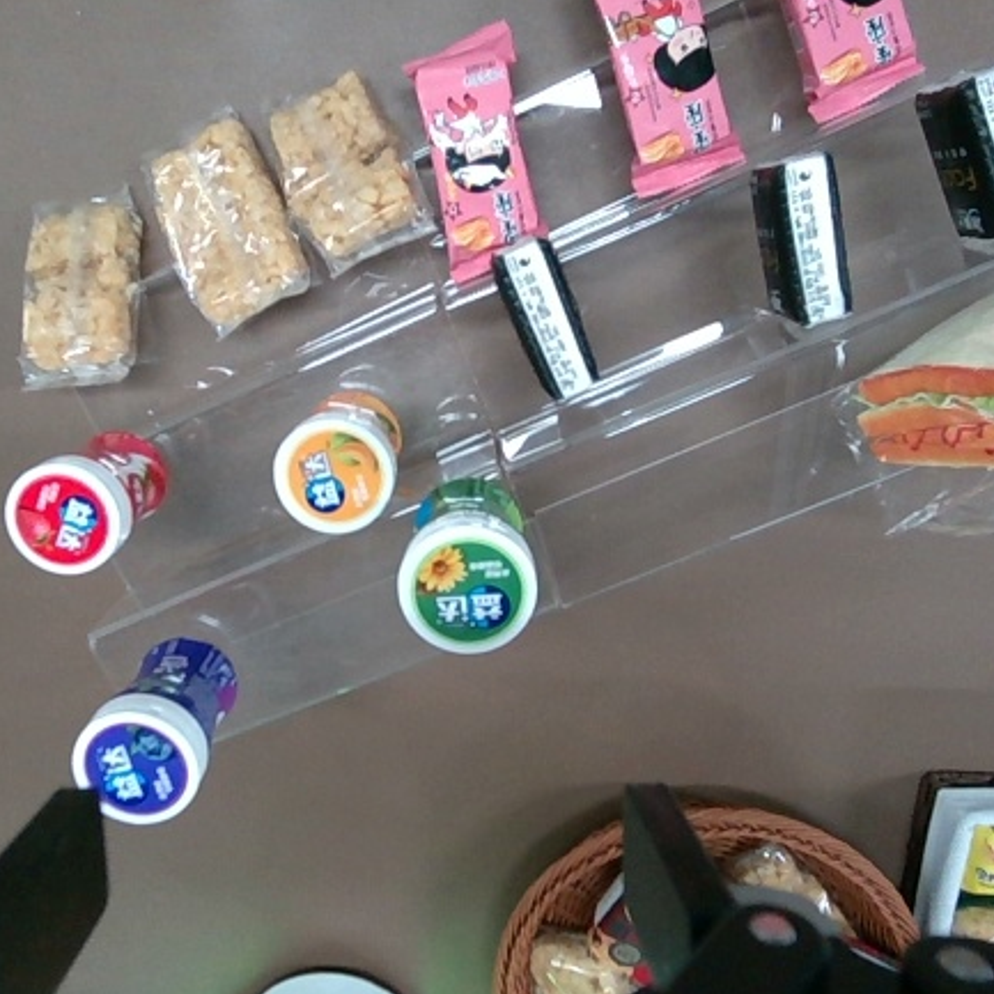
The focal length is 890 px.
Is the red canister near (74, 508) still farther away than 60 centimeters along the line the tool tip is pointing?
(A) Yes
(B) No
(B)
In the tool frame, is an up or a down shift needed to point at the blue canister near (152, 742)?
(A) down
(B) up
(A)
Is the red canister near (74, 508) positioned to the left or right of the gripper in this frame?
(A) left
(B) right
(A)
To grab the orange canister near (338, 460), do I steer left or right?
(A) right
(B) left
(B)
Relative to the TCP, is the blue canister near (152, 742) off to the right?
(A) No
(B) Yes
(A)
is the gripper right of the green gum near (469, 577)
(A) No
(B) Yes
(A)
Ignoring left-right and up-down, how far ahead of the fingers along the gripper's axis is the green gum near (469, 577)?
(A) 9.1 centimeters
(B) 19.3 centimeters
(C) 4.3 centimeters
(B)
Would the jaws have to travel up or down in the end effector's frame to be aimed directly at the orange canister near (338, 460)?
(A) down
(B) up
(B)
